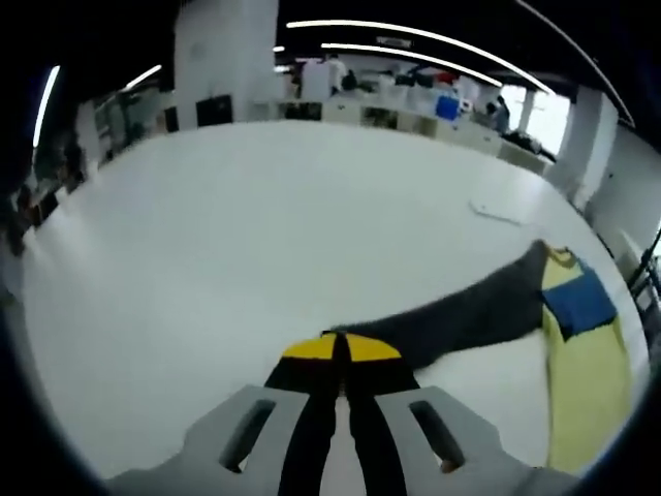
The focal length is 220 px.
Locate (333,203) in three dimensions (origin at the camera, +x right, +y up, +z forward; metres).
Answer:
(-0.009, 0.062, 0.344)

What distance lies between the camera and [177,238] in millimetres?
259

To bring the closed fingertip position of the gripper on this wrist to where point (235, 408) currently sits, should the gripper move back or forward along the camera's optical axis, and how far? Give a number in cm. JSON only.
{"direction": "back", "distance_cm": 7.7}

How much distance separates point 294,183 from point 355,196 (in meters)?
0.117

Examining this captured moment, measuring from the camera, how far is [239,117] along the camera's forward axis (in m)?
1.934

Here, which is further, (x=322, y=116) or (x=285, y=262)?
(x=322, y=116)

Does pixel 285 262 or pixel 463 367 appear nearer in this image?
pixel 463 367

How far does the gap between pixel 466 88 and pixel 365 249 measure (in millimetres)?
6365

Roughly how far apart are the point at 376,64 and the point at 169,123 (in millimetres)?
5335

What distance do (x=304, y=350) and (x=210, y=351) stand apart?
12.5 centimetres

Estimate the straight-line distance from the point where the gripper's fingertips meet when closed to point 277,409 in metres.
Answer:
0.076

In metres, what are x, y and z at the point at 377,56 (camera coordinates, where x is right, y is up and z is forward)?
(1.060, 5.106, 4.346)

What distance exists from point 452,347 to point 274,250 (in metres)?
0.222

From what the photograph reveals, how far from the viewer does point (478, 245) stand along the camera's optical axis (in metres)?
0.289

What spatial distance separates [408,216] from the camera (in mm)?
330

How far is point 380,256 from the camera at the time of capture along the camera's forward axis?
10.21 inches

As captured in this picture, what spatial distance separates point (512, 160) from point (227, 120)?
12.065ft

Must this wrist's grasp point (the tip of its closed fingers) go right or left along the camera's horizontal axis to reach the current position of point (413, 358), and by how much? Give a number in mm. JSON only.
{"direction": "right", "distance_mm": 65}

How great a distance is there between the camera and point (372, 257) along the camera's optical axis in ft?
0.844

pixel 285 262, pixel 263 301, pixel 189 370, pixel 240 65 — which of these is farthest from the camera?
pixel 240 65

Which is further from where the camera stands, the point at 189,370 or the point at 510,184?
the point at 510,184

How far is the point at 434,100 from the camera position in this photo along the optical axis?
1774 millimetres

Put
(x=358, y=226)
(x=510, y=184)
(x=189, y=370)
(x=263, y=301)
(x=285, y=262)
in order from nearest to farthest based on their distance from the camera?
(x=189, y=370), (x=263, y=301), (x=285, y=262), (x=358, y=226), (x=510, y=184)

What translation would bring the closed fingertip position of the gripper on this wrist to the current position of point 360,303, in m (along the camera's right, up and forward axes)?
(0.024, -0.009, 0.085)

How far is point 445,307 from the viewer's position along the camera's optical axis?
0.192m

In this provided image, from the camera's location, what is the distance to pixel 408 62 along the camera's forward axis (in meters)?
4.271

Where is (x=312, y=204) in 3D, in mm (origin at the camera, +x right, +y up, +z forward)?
(-41, 60, 338)
